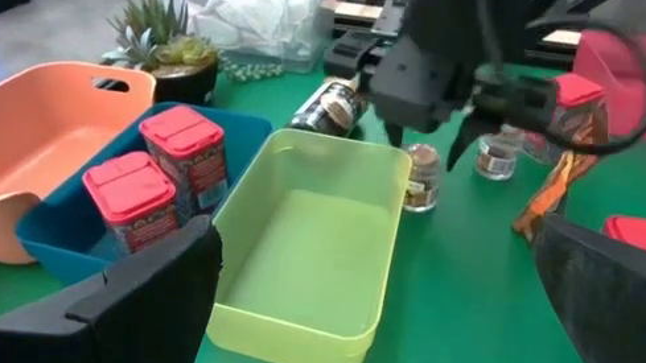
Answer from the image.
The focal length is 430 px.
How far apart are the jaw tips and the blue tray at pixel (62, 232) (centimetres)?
30.9
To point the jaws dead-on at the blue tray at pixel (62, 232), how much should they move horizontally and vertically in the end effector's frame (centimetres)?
left by 22.1, then down by 10.4
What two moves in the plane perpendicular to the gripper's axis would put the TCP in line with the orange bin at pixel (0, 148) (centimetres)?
left by 33.2, then down by 6.8
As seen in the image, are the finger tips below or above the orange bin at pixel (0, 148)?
below
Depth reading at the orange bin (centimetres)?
40.3
